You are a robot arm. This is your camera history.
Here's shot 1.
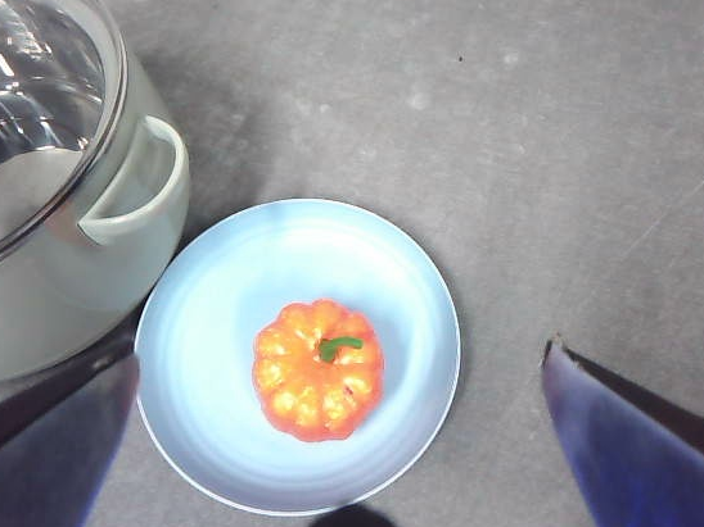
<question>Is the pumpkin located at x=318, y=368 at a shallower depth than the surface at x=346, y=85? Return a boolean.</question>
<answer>true</answer>
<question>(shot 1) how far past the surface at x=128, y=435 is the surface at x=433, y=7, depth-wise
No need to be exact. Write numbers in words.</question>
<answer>forty-two centimetres</answer>
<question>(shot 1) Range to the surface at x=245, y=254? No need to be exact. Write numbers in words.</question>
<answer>forty centimetres</answer>
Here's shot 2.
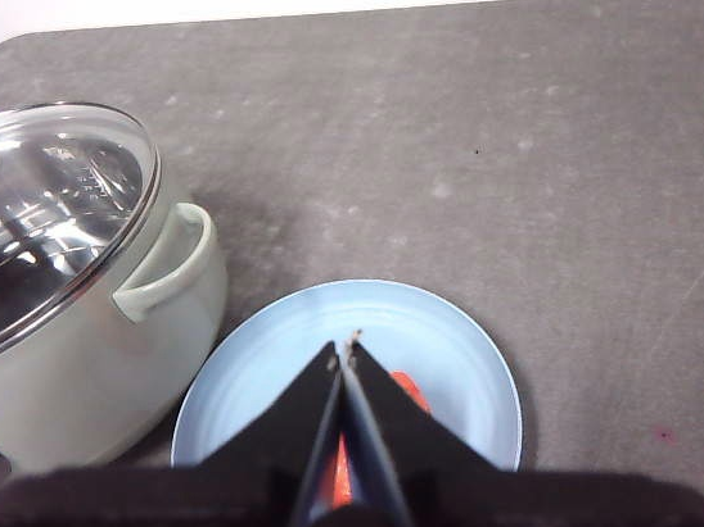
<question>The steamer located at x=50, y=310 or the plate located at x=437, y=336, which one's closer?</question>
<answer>the steamer</answer>
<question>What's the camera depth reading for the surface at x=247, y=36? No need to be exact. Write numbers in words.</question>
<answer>seventy-five centimetres</answer>
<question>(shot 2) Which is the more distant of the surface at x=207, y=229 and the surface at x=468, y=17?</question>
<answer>the surface at x=468, y=17</answer>
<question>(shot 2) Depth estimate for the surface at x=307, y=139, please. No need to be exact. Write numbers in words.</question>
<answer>fifty-seven centimetres</answer>
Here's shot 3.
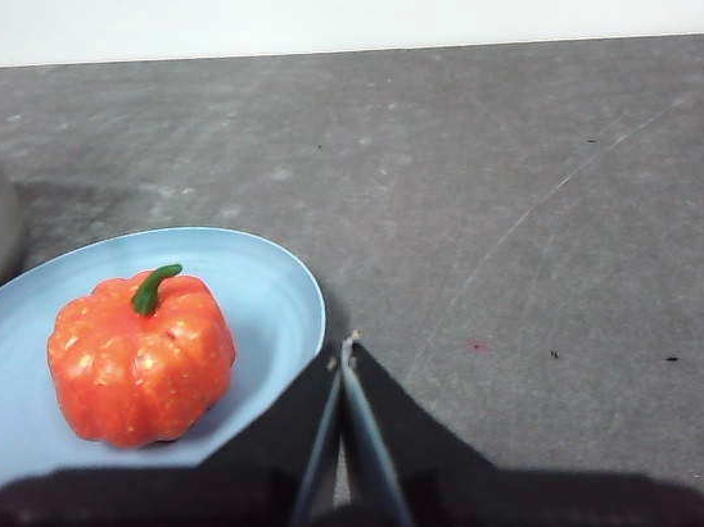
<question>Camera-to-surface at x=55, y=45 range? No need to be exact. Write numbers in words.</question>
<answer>eighty centimetres</answer>
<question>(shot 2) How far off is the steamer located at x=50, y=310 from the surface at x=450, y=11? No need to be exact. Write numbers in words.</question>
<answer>fifty-eight centimetres</answer>
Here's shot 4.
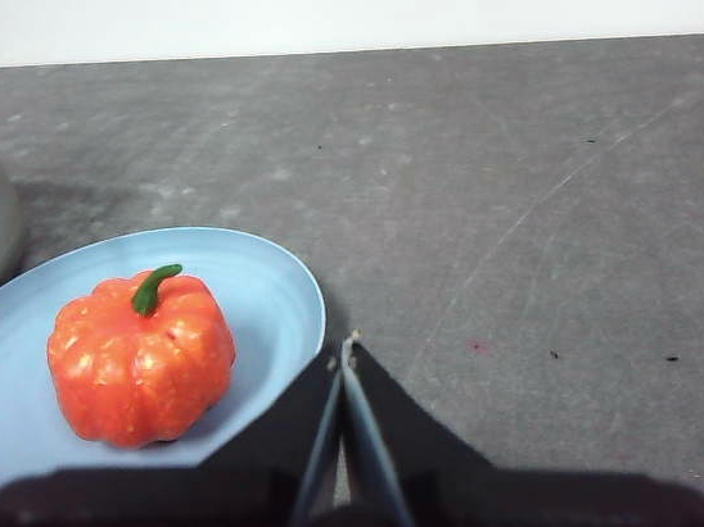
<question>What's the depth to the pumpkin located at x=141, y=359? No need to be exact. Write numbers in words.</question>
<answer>twenty-three centimetres</answer>
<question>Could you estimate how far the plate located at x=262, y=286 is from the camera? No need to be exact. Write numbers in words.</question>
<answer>thirty-four centimetres</answer>
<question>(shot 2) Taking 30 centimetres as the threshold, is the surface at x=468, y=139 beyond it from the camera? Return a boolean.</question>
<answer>true</answer>
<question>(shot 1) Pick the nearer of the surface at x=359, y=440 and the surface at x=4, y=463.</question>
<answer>the surface at x=4, y=463</answer>
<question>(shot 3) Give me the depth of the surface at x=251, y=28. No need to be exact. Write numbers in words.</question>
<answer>seventy-four centimetres</answer>
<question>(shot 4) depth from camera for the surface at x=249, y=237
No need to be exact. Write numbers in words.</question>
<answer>thirty-five centimetres</answer>
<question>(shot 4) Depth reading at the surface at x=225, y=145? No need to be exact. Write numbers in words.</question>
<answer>fifty-three centimetres</answer>
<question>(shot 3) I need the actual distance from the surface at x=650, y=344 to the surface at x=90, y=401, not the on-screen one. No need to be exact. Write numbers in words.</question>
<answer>twenty-five centimetres</answer>
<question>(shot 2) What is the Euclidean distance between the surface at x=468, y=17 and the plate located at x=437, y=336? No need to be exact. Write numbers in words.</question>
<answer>forty-five centimetres</answer>
